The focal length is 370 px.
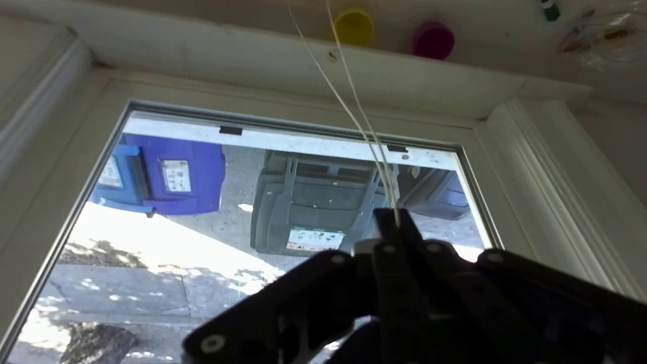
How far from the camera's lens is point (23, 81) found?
39.0cm

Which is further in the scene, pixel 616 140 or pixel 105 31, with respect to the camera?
pixel 616 140

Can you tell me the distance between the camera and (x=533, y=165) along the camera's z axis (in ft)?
1.592

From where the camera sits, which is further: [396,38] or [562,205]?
[396,38]

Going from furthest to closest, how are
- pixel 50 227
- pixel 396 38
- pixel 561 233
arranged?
1. pixel 396 38
2. pixel 561 233
3. pixel 50 227

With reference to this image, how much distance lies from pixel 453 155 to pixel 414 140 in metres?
0.070

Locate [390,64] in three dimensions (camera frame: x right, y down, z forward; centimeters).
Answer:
(9.0, -16.8, 51.7)

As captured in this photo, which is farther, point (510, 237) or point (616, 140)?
point (616, 140)

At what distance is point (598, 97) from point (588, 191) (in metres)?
0.309

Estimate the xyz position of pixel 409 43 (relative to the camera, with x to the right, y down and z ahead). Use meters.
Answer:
(0.128, -0.217, 0.570)

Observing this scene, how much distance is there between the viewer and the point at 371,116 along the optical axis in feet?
1.820

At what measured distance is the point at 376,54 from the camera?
50.6cm

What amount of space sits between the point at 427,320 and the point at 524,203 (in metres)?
0.454

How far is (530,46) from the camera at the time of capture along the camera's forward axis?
1.907 ft

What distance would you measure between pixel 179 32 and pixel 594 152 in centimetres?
56.4

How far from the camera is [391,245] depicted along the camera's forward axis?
0.131 metres

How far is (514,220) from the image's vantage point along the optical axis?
18.25 inches

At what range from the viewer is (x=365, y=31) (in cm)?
53.0

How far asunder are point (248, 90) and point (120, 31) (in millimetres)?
171

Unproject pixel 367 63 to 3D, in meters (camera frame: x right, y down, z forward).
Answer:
(0.058, -0.168, 0.515)

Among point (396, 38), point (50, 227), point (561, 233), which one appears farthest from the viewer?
point (396, 38)

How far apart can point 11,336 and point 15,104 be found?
22.3 cm

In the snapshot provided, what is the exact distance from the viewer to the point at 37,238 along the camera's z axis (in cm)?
33.4
